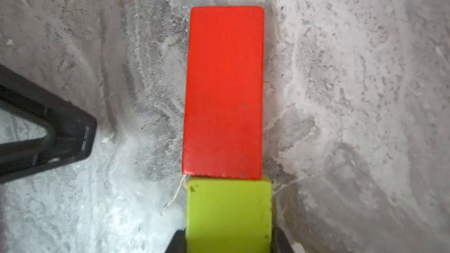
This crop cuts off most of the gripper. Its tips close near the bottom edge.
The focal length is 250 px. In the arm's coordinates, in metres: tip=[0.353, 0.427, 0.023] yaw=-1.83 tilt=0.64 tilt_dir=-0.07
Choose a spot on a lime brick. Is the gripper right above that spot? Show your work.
Lime brick: at (227, 211)
Going straight down, the gripper lands at: (232, 245)
Gap right in the picture: about -0.001 m
Gap up in the picture: about 0.014 m
Picture right, in the arm's axes = (cos(yaw), sin(yaw)) = (cos(-1.83), sin(-1.83)) = (-0.256, -0.967)
Picture up, in the arm's axes = (-sin(yaw), cos(yaw)) = (0.967, -0.256)
Move = gap right * picture right + gap up * picture up = -0.001 * (-0.256, -0.967) + 0.014 * (0.967, -0.256) = (0.014, -0.003) m
New position = tip + move = (0.353, 0.427) + (0.014, -0.003) = (0.367, 0.424) m
Length of the move = sqrt(0.014^2 + (-0.003)^2) = 0.014 m
Lined up (within 0.02 m)? 0.014 < 0.02, so yes
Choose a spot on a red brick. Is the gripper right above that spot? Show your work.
Red brick: at (224, 90)
Going straight down, the gripper lands at: (232, 245)
Gap right in the picture: about -0.002 m
Gap up in the picture: about 0.053 m
Picture right, in the arm's axes = (cos(yaw), sin(yaw)) = (cos(-1.83), sin(-1.83)) = (-0.256, -0.967)
Picture up, in the arm's axes = (-sin(yaw), cos(yaw)) = (0.967, -0.256)
Move = gap right * picture right + gap up * picture up = -0.002 * (-0.256, -0.967) + 0.053 * (0.967, -0.256) = (0.052, -0.012) m
New position = tip + move = (0.353, 0.427) + (0.052, -0.012) = (0.405, 0.415) m
Length of the move = sqrt(0.052^2 + (-0.012)^2) = 0.053 m
Lined up (within 0.02 m)? 0.053 >= 0.02, so no
